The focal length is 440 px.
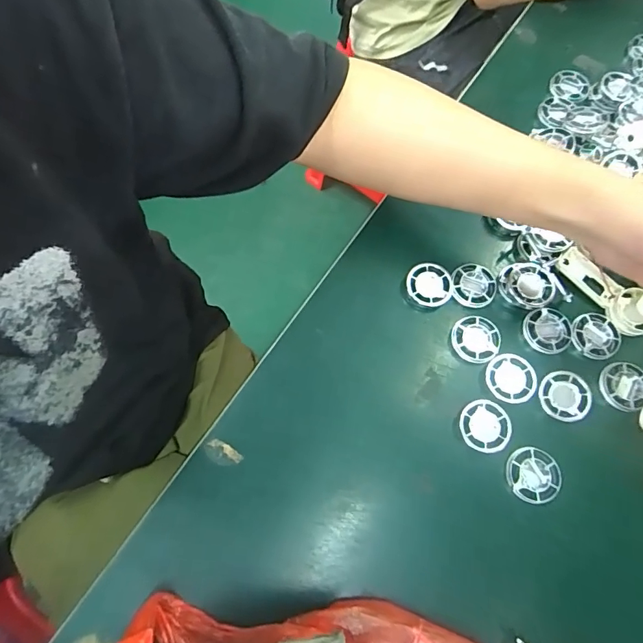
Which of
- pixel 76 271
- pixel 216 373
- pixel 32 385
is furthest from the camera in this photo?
pixel 216 373

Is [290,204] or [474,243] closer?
[474,243]

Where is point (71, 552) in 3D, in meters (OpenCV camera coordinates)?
(-0.214, 0.198, 0.375)

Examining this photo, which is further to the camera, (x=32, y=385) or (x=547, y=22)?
(x=547, y=22)

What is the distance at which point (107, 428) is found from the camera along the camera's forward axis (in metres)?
0.386

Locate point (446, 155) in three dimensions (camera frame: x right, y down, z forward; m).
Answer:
(0.088, -0.117, 0.309)

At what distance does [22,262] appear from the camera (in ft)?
0.828

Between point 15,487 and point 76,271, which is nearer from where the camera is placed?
point 76,271

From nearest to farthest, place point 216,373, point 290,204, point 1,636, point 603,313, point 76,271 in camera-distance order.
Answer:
point 76,271, point 603,313, point 216,373, point 1,636, point 290,204

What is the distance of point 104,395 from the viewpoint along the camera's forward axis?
0.393 metres

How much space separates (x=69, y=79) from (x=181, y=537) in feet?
1.178

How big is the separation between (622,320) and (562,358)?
5.8 centimetres

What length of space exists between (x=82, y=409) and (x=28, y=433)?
0.044 metres

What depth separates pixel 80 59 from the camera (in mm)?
187

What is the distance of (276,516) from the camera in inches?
16.23

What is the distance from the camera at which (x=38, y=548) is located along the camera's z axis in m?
0.391

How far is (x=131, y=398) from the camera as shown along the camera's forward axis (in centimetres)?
40.0

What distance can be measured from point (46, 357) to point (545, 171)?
0.379 m

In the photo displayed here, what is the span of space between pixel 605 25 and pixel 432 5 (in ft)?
0.994

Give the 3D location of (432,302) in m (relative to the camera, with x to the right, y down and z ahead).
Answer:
(0.094, -0.016, 0.371)

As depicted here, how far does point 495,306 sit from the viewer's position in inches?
15.77

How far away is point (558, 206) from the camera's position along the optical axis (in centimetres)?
29.3

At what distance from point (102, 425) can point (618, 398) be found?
43.3 centimetres
